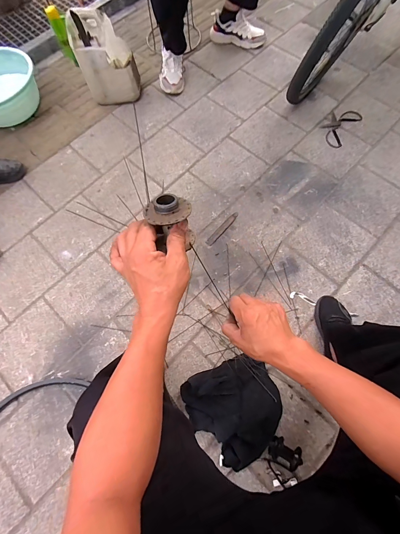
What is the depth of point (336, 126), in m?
1.264
